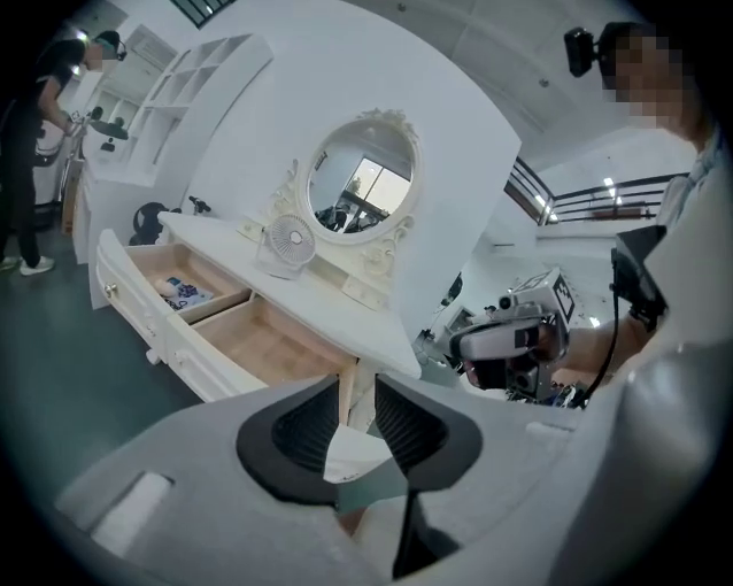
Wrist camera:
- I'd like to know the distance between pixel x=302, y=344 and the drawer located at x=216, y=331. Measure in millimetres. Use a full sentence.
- Measured in 3D, the distance from pixel x=302, y=344 to the drawer located at x=216, y=331 is 238 mm.
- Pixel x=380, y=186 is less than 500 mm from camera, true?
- nope
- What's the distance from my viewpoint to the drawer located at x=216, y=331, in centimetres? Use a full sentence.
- The estimated depth of the drawer located at x=216, y=331 from the camera is 29.1 cm.
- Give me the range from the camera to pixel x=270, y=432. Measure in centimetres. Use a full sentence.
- Along the camera's viewing axis, pixel x=270, y=432 is 4.8 cm out.
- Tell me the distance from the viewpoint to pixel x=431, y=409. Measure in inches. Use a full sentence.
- The camera is separated from pixel x=431, y=409 by 2.6 in.
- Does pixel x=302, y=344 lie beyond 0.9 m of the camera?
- nope
